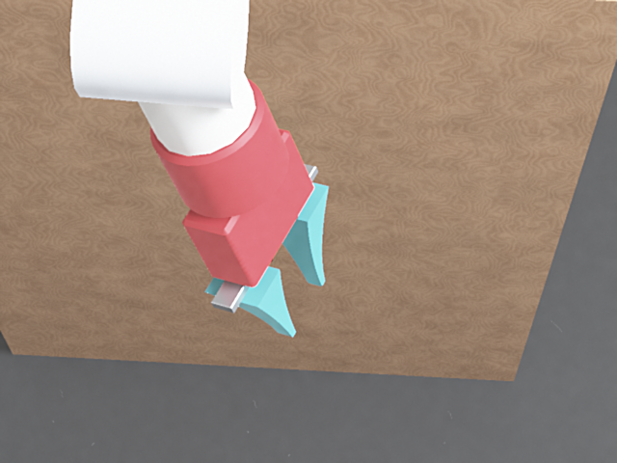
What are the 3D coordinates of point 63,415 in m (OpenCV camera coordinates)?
(-0.299, 0.223, 2.091)

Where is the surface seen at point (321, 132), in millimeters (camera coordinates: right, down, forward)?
(11, -86, 1501)

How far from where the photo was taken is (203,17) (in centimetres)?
88.7

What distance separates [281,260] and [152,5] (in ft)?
2.980

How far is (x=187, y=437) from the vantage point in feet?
6.820

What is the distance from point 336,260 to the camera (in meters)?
1.774

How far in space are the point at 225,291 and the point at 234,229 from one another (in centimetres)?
5.7

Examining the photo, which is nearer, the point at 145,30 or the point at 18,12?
the point at 145,30

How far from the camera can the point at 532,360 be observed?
2.112 metres

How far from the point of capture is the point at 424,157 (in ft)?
5.036

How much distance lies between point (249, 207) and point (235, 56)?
11.4 cm

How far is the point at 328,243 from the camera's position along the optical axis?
173.3 centimetres

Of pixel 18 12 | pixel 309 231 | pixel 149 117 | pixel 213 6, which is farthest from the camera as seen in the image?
pixel 18 12

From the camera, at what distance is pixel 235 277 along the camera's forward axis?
103.4cm

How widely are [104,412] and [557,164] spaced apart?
0.784m

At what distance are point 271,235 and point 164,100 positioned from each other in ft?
0.483

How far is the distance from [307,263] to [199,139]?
0.614ft

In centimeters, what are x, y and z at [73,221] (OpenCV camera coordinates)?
(-23.5, -1.0, 172.0)

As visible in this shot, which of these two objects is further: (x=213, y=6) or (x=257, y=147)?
(x=257, y=147)

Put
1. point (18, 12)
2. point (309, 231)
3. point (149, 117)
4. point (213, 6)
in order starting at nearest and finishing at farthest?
point (213, 6), point (149, 117), point (309, 231), point (18, 12)

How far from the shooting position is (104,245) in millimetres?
1774

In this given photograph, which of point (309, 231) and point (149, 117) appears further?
point (309, 231)

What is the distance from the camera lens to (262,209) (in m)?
1.023
